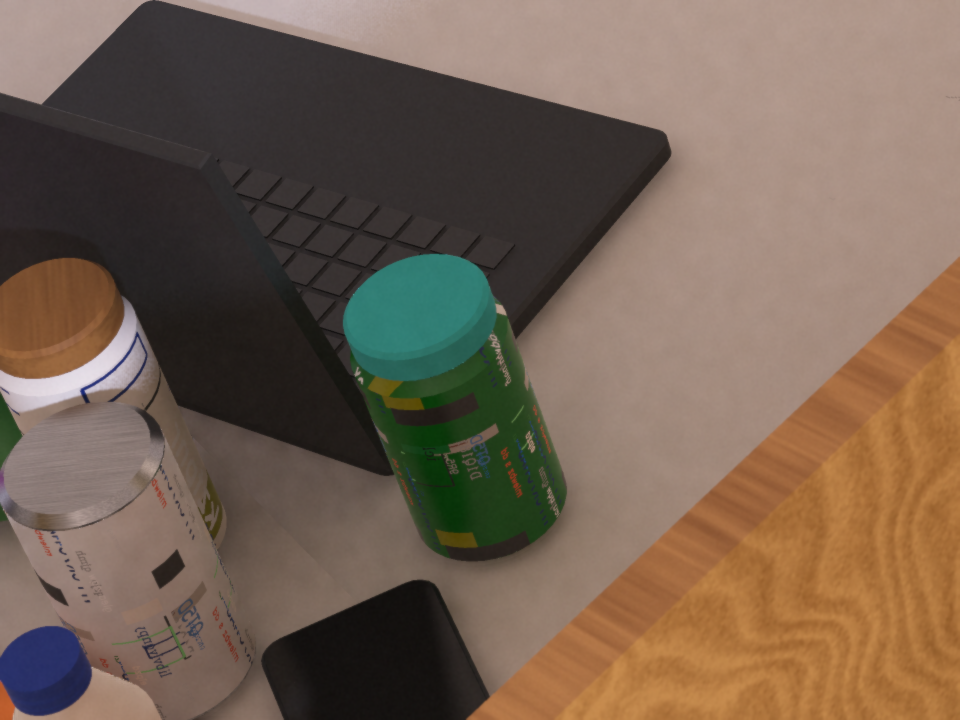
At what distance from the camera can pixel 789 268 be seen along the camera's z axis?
1.52 meters

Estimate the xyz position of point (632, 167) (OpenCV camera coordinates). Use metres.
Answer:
(0.066, -0.083, 1.573)

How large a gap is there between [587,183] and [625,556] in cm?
21.3

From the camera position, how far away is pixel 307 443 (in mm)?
1509

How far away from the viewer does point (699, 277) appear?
5.024ft

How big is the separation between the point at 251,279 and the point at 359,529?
0.13 m

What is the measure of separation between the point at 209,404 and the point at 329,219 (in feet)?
0.38

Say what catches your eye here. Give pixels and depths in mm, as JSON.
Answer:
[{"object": "can", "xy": [128, 556], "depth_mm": 1356}, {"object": "jar", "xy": [454, 407], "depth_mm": 1380}]

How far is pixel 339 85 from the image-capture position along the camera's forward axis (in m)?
1.67

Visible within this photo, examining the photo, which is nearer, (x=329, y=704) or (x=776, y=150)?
(x=329, y=704)

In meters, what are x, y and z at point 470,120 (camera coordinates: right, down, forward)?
(-0.004, -0.107, 1.626)

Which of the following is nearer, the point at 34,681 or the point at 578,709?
the point at 578,709

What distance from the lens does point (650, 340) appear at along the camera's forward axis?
1511 mm

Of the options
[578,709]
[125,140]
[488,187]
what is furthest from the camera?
[488,187]

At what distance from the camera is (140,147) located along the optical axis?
4.457ft

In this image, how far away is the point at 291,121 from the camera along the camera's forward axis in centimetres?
166.1

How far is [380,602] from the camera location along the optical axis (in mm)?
1429

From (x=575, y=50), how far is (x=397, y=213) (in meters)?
0.13
